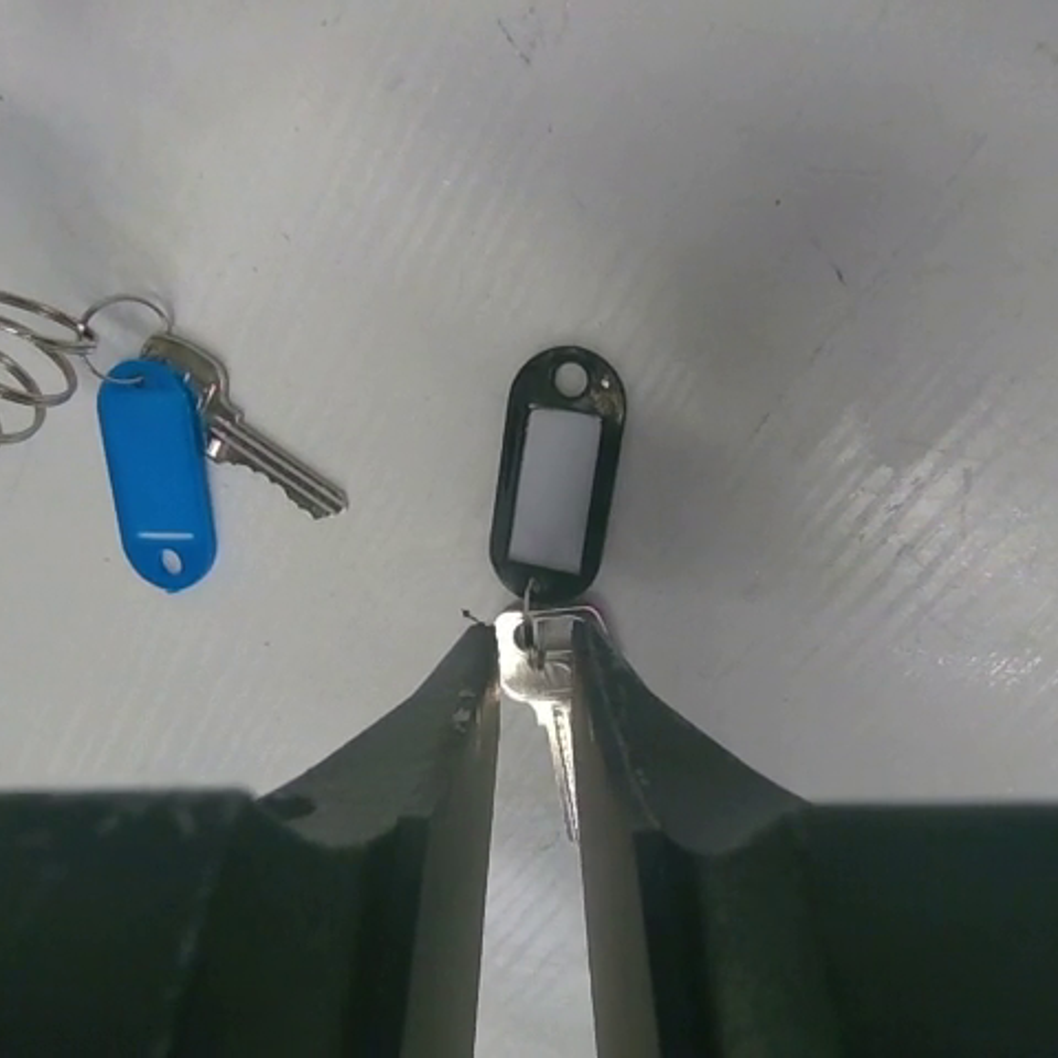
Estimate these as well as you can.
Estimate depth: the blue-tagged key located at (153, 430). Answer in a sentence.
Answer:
The estimated depth of the blue-tagged key located at (153, 430) from the camera is 0.173 m.
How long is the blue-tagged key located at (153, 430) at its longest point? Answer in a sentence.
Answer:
The estimated length of the blue-tagged key located at (153, 430) is 0.048 m.
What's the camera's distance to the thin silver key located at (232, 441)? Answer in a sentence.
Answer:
From the viewpoint of this photo, the thin silver key located at (232, 441) is 0.174 m away.
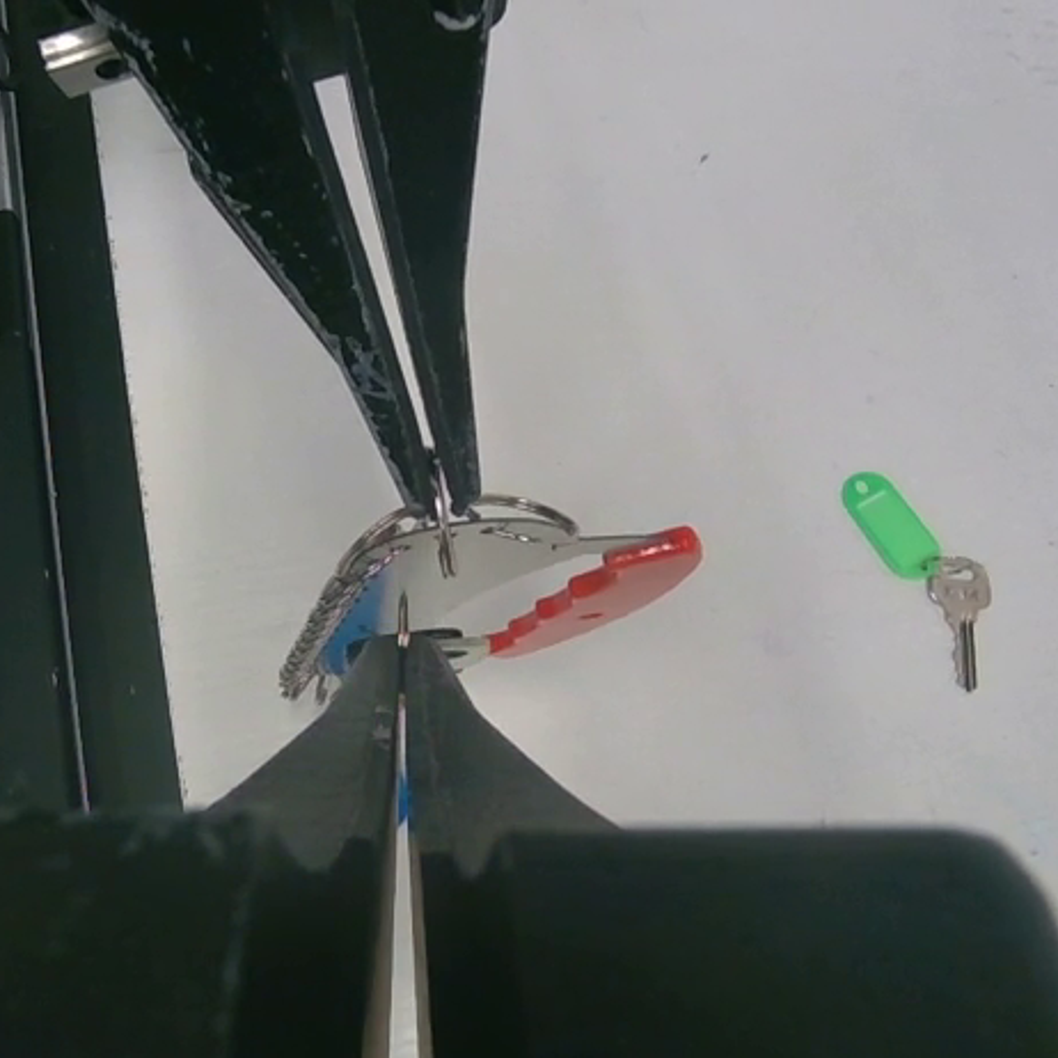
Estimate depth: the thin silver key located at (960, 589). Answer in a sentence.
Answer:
The estimated depth of the thin silver key located at (960, 589) from the camera is 0.351 m.
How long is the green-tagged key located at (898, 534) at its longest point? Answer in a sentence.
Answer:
The estimated length of the green-tagged key located at (898, 534) is 0.048 m.
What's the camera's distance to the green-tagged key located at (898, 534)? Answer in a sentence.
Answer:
From the viewpoint of this photo, the green-tagged key located at (898, 534) is 0.353 m away.
